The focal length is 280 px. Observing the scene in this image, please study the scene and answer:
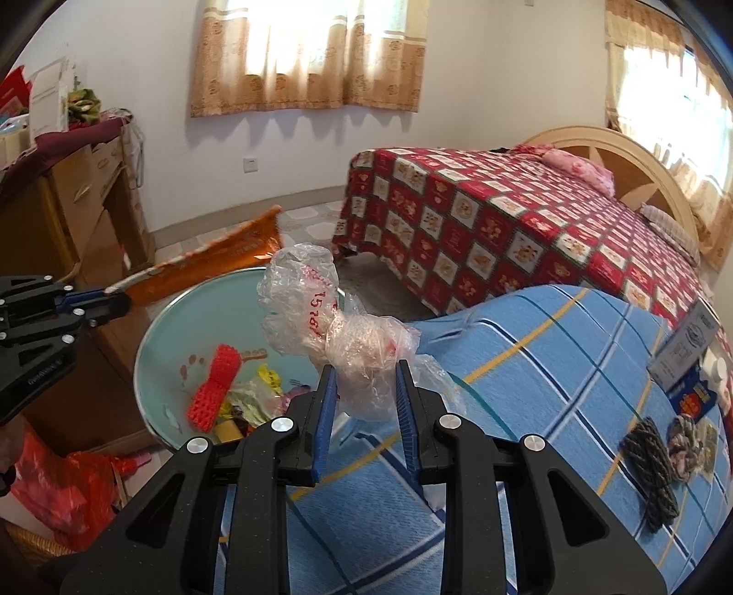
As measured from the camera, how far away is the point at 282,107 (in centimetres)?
124.4

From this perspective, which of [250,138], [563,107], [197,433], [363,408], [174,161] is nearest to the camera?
[363,408]

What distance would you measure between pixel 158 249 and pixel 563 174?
262.1 cm

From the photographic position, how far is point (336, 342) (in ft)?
0.40

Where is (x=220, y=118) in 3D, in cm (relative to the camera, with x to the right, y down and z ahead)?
(-75.3, -96.9, 113.3)

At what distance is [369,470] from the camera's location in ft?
0.53

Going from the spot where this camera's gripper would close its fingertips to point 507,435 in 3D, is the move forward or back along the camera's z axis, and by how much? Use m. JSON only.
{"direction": "forward", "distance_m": 0.036}

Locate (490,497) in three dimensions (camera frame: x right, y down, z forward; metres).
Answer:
(0.028, 0.043, 0.046)

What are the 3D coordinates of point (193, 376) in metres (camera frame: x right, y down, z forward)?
(-0.202, 0.090, 0.286)

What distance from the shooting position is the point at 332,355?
4.74 inches

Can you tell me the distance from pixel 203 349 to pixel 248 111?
1.48m

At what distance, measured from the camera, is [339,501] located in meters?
0.15

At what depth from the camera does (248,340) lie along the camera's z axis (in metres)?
0.35

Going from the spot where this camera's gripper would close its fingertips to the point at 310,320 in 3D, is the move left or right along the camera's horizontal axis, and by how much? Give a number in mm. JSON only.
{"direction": "left", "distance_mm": 25}

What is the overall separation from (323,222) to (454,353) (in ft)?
5.11

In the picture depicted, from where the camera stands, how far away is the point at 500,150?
6.761ft

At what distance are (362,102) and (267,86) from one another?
59.7cm

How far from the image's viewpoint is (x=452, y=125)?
211.3 cm

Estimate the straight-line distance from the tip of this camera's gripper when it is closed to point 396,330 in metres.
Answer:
0.03

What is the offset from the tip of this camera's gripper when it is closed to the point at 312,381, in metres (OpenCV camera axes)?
(-0.074, 0.080, 0.268)

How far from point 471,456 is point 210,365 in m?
0.34

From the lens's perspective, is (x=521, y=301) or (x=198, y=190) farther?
(x=198, y=190)

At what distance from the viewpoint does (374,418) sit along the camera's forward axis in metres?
0.13

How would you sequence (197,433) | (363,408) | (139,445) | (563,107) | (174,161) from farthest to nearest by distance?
(563,107)
(174,161)
(139,445)
(197,433)
(363,408)

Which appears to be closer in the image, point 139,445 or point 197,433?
point 197,433

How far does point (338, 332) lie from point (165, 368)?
0.23m
